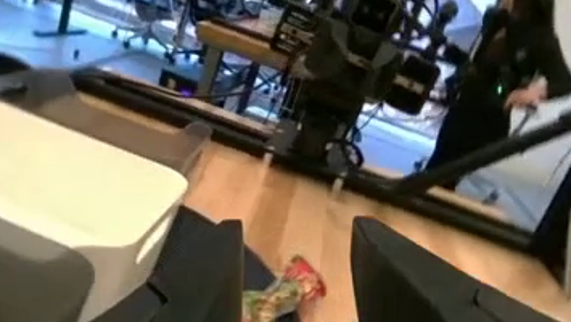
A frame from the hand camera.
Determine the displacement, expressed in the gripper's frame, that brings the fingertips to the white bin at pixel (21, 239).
13.3 centimetres left, 8.1 centimetres down, 14.6 centimetres forward
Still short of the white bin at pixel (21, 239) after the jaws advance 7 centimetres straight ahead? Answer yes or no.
yes
